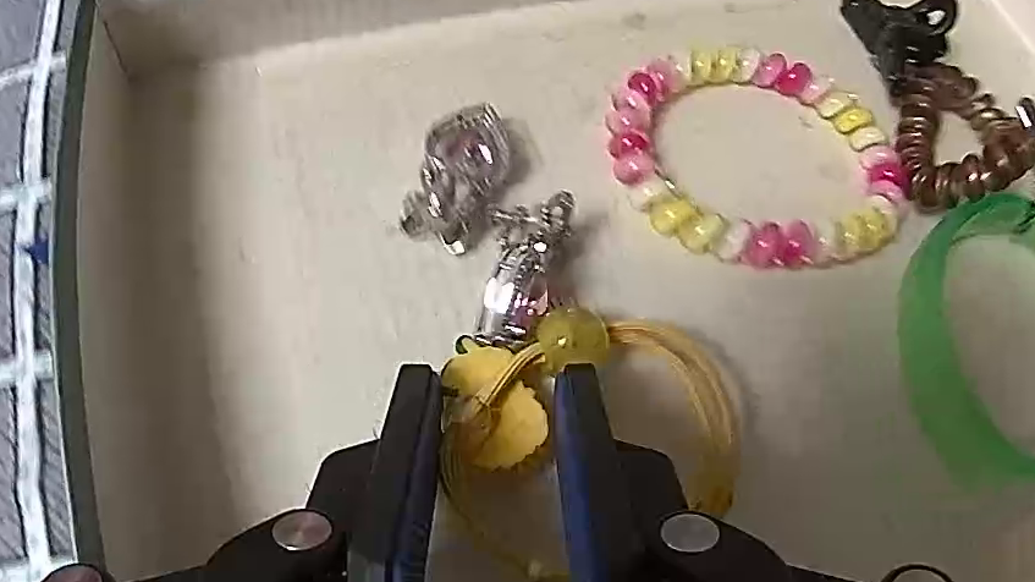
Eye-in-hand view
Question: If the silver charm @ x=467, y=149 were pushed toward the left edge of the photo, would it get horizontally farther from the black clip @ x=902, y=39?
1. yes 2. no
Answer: 1

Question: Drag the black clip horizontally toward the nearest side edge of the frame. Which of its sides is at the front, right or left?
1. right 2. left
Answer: 1

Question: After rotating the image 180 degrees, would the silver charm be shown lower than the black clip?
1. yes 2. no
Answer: 2

